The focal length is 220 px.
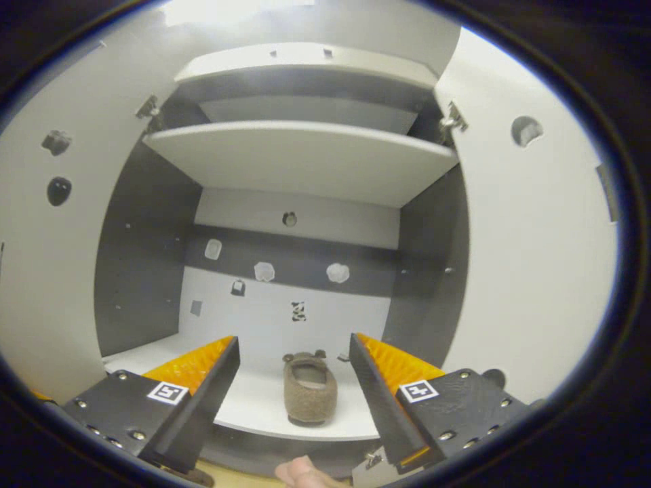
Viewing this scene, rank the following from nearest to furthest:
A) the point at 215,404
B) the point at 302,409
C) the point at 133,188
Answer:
the point at 215,404
the point at 302,409
the point at 133,188

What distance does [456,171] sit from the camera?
0.256m

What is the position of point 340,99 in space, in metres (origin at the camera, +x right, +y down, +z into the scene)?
(0.041, -0.319, 0.336)

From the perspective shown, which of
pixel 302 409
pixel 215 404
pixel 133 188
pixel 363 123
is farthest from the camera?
pixel 363 123

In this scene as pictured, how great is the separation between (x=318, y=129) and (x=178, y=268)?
44.1cm

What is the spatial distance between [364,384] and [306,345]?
382mm

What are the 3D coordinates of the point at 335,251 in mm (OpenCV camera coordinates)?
(22, 19, 476)

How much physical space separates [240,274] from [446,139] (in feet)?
1.605

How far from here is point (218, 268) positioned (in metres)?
0.447

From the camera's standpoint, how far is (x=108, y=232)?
202 millimetres

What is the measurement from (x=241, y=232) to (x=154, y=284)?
23.6 centimetres

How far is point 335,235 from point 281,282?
0.169m

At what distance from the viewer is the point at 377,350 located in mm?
121

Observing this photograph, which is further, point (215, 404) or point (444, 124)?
point (444, 124)

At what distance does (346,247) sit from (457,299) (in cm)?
28.9

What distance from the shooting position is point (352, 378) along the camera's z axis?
0.397 m

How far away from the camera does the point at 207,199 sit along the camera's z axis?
46.4 centimetres

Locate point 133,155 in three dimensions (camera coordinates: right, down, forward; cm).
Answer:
(-29.4, -16.6, 21.5)

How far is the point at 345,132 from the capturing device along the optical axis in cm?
24.8

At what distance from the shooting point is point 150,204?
295mm

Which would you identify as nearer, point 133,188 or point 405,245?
point 133,188

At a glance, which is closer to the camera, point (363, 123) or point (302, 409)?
point (302, 409)

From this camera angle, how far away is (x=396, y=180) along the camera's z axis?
366 millimetres
